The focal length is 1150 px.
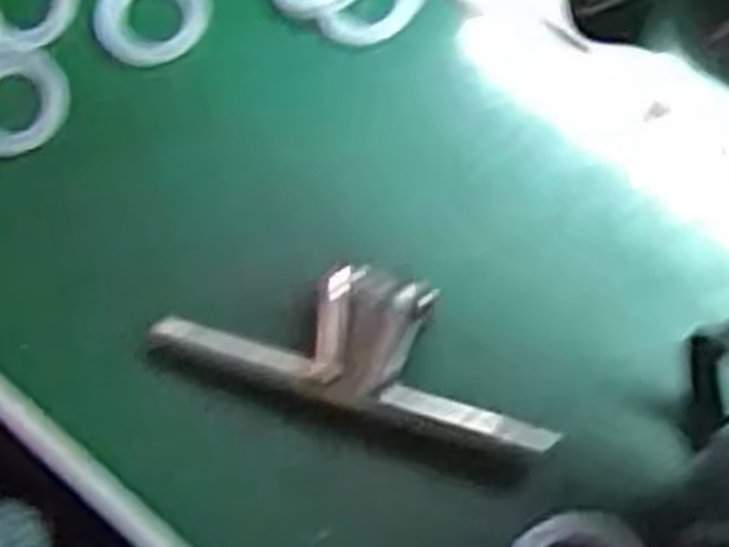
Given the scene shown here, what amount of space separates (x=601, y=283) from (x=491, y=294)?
0.058m

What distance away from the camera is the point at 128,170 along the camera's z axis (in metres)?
0.655

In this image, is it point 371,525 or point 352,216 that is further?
point 352,216

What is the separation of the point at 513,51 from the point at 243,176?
167 mm

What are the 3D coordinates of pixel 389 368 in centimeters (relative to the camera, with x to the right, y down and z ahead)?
(1.2, 4.6, 56.1)

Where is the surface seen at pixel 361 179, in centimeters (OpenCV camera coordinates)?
(-0.2, -5.3, 65.1)

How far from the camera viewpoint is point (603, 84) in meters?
0.632

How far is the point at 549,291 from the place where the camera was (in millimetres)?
631

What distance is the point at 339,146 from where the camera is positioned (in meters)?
0.652

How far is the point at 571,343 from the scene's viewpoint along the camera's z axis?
0.621 metres

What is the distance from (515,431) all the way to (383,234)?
141 millimetres

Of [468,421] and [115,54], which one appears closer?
[468,421]

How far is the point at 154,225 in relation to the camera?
653 mm

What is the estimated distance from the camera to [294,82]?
0.651 metres

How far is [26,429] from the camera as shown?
0.582 metres

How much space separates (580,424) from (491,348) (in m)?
0.061

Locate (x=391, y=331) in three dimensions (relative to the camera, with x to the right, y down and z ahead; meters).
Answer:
(0.013, 0.028, 0.557)

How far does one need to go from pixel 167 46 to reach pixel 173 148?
2.30 inches

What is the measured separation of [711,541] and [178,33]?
0.376 metres

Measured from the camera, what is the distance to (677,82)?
0.629 meters
